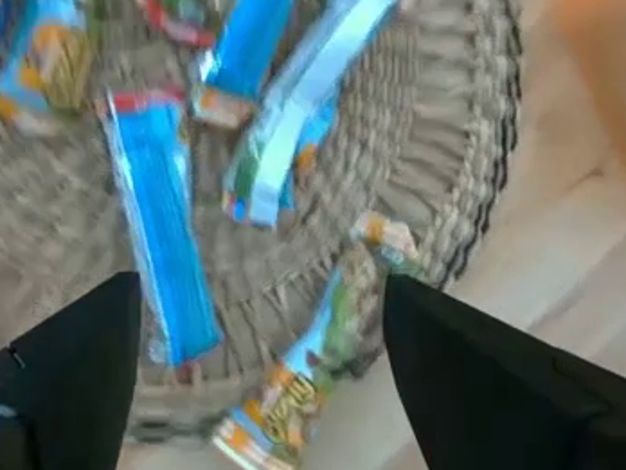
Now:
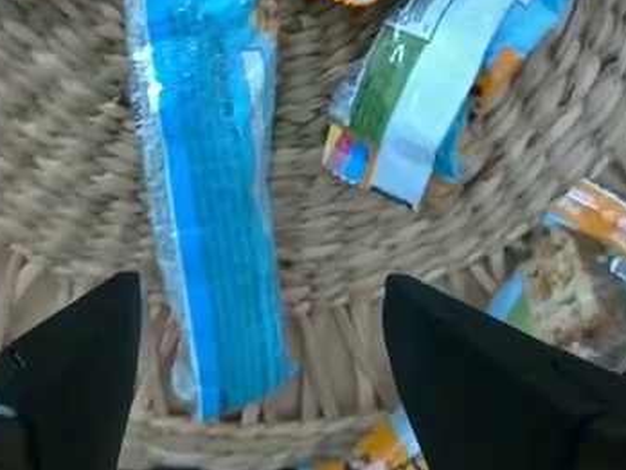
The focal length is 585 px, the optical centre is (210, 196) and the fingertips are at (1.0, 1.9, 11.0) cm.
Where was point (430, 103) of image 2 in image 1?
[272, 172]
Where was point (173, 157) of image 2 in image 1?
[144, 213]
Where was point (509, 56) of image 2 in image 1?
[311, 146]
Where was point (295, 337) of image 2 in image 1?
[219, 321]
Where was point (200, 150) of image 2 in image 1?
[158, 208]
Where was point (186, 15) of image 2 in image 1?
[143, 138]
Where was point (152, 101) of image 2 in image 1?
[129, 184]
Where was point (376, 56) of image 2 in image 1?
[242, 153]
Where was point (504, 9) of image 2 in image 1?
[302, 123]
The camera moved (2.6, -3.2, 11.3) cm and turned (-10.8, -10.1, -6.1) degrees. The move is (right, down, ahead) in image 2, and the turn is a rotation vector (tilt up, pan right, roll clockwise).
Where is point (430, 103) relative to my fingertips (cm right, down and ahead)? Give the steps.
Same point in image 1: (272, 172)
Lens distortion: small
Without the rotation = (272, 172) rotated by (10.8, 10.1, 6.1) degrees = (391, 69)
Disparity in x = 391 − 430 = -39 px
Pixels from centre = 391 − 210 = 181 px
Depth = (focal length × move right − pixels from centre × move ahead) ÷ disparity = (585 × 2.6 − 181 × 11.3) ÷ (-39) = (1521 − 2045.3) ÷ (-39) = -524.3 ÷ (-39) = 13.4 cm
Right of the camera = (x − centre x) × depth ÷ focal length = (430 − 210) × 13.4 ÷ 585 = 5.0 cm
Down from the camera = (y − centre y) × depth ÷ focal length = (103 − 196) × 13.4 ÷ 585 = -2.1 cm
Offset = (right, down, depth) − fingertips = (5.0, -2.1, 13.4) − (1.0, 1.9, 11.0) = (4.0, -4.0, 2.4) cm
Between the fingers? no
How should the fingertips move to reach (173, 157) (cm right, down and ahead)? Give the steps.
Same point in image 1: (144, 213)
Lens distortion: small
Without the rotation = (144, 213) rotated by (10.8, 10.1, 6.1) degrees = (252, 100)
Disparity in x = 252 − 173 = 79 px
Pixels from centre = 252 − 210 = 42 px
Depth = (focal length × move right − pixels from centre × move ahead) ÷ disparity = (585 × 2.6 − 42 × 11.3) ÷ 79 = (1521 − 474.6) ÷ 79 = 1046.4 ÷ 79 = 13.2 cm
Right of the camera = (x − centre x) × depth ÷ focal length = (173 − 210) × 13.2 ÷ 585 = -0.8 cm
Down from the camera = (y − centre y) × depth ÷ focal length = (157 − 196) × 13.2 ÷ 585 = -0.9 cm
Offset = (right, down, depth) − fingertips = (-0.8, -0.9, 13.2) − (1.0, 1.9, 11.0) = (-1.8, -2.8, 2.2) cm
Between the fingers? no
